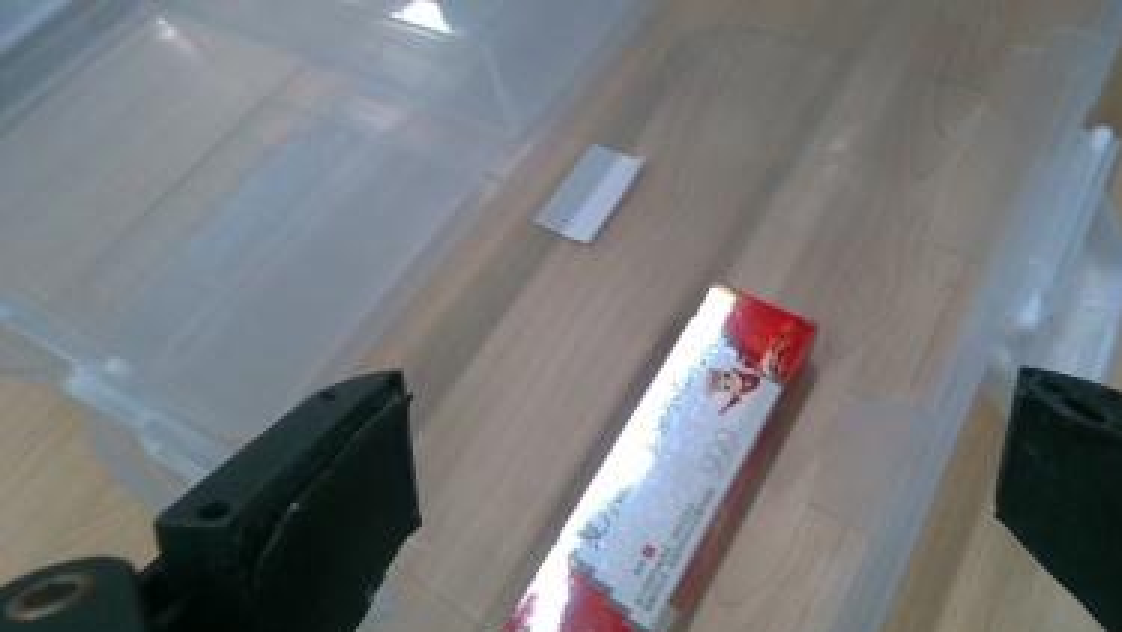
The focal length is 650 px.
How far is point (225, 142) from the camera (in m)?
0.348
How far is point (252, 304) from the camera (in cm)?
29.6
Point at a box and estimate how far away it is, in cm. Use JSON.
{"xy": [282, 163], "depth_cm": 33.4}
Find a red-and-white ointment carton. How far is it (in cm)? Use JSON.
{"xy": [614, 582], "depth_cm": 19.5}
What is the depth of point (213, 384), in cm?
28.0
